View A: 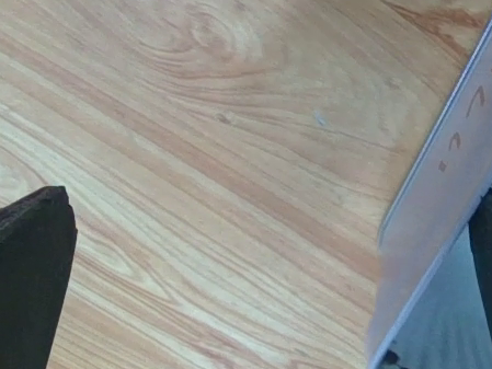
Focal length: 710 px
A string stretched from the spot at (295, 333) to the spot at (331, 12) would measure 11.3 cm.
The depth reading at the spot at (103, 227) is 24.1 cm.
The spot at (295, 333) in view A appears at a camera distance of 24.4 cm.
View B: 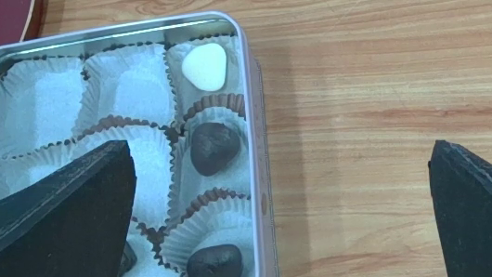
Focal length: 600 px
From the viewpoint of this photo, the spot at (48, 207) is 10.3 cm away.
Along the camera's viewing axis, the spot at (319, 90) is 40.9 cm out.
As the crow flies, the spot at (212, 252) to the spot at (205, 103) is 9.6 cm.
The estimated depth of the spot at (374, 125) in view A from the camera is 19.9 cm.
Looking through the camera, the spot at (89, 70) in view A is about 21.3 cm away.
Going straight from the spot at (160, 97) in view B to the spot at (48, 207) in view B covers 30.2 cm.
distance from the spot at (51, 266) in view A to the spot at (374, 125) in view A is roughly 10.1 cm
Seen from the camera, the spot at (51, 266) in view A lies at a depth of 13.9 cm.
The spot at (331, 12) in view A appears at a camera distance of 18.6 cm.
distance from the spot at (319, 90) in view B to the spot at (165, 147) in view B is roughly 11.1 cm
